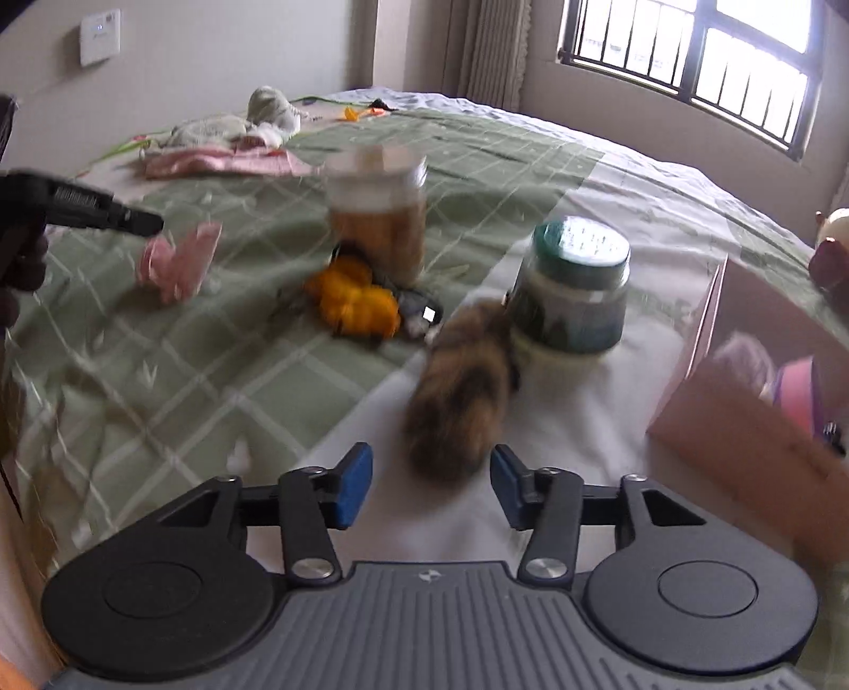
1. If a hook dragged the pink box at pixel [743, 414] horizontally until it lined up with the picture's centre, would it move right or left?
left
2. Would pushing the orange soft toy at pixel [356, 303] to the right, as seen from the camera, move it toward the green-lidded jar at pixel [576, 287]?
yes
3. Along the camera's left-right direction, which way would the orange soft toy at pixel [356, 303] have to move to get closer to the green-lidded jar at pixel [576, 287]: left or right?
right
4. Pulling the pink box at pixel [743, 414] toward the side edge of the photo it's closest to: right or left?
right
